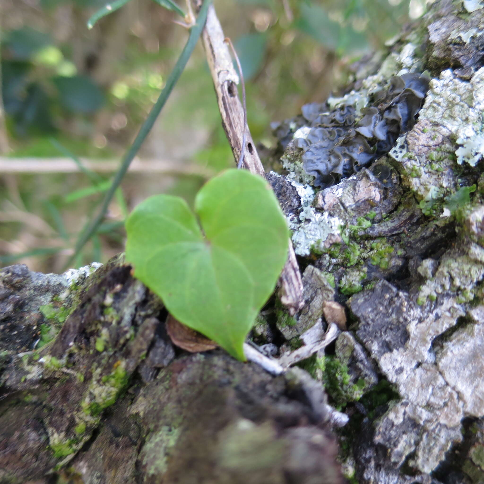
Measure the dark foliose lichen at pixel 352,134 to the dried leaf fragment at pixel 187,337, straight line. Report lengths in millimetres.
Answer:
around 71 mm
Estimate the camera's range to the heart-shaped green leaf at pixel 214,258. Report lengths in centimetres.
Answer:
around 9.1 cm
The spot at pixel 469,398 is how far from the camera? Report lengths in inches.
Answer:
around 3.8 in
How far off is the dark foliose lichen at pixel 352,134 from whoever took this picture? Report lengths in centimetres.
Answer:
around 12.2 cm
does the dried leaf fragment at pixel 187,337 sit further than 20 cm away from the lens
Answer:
no
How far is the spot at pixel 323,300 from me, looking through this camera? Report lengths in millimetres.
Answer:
around 107 mm
